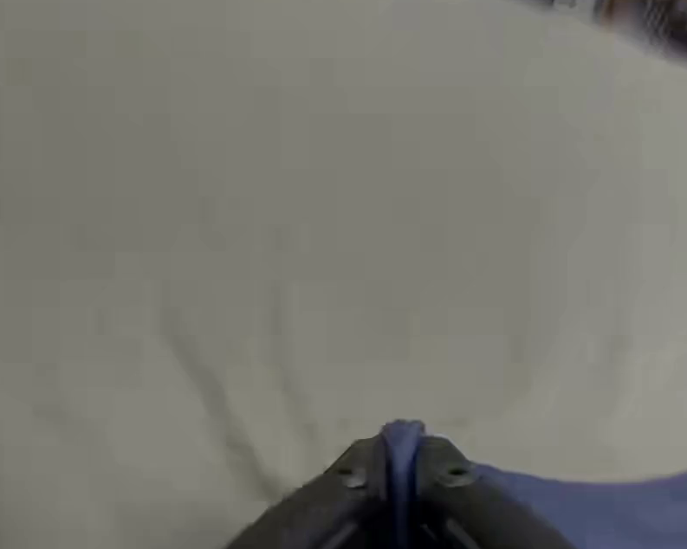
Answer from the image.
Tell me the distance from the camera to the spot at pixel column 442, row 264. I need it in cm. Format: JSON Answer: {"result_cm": 31.0}
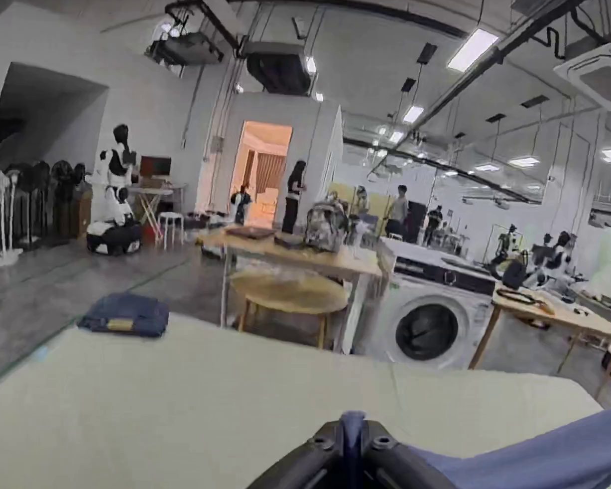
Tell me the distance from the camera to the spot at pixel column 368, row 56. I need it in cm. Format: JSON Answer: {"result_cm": 674.4}
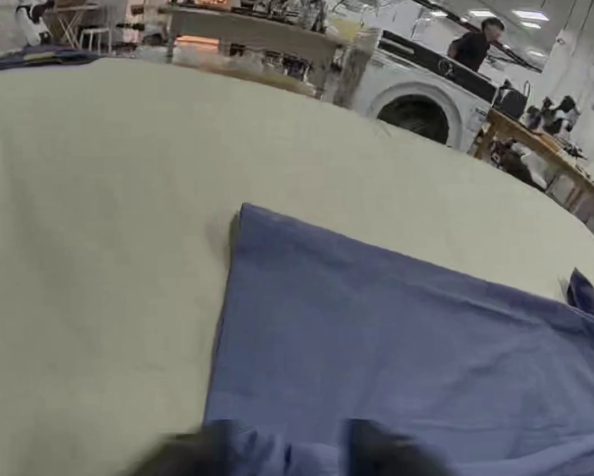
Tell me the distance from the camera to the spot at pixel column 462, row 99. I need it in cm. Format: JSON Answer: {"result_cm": 121.0}
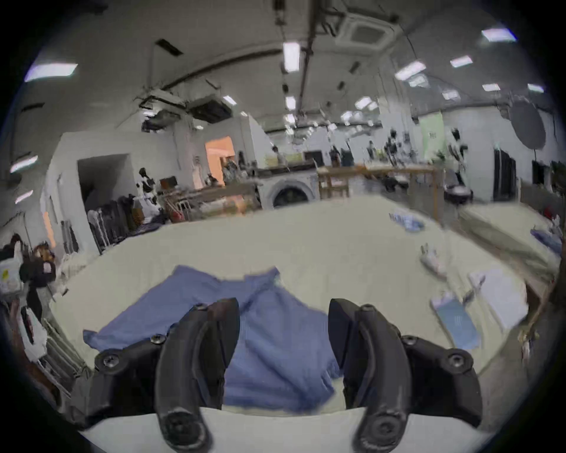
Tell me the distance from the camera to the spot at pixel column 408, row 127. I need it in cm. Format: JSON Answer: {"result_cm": 449.9}
